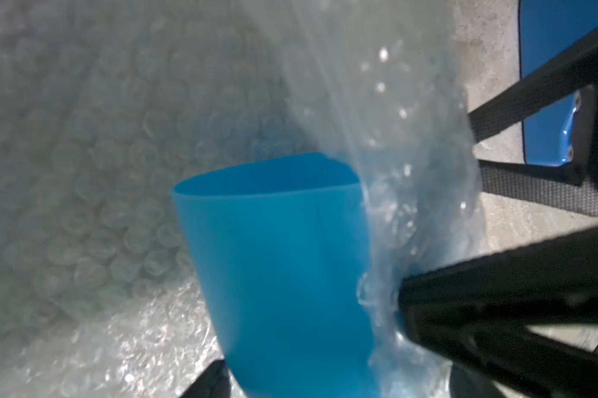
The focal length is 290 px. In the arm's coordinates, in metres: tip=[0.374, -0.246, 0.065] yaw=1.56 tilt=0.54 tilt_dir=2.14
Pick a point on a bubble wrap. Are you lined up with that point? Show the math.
Bubble wrap: pixel (108, 86)
Spot straight below the gripper: (290, 293)
Gap right in the picture: about -0.062 m
Gap up in the picture: about 0.087 m
Picture right, in the arm's axes = (cos(yaw), sin(yaw)) = (cos(1.56), sin(1.56)) = (0.011, 1.000)
Picture up, in the arm's axes = (-sin(yaw), cos(yaw)) = (-1.000, 0.011)
Move = gap right * picture right + gap up * picture up = -0.062 * (0.011, 1.000) + 0.087 * (-1.000, 0.011) = (-0.088, -0.061) m
Goal = tip + move = (0.374, -0.246) + (-0.088, -0.061) = (0.286, -0.307) m
Length of the move = sqrt((-0.088)^2 + (-0.061)^2) = 0.107 m
Lined up (within 0.02 m)? 0.107 >= 0.02, so no
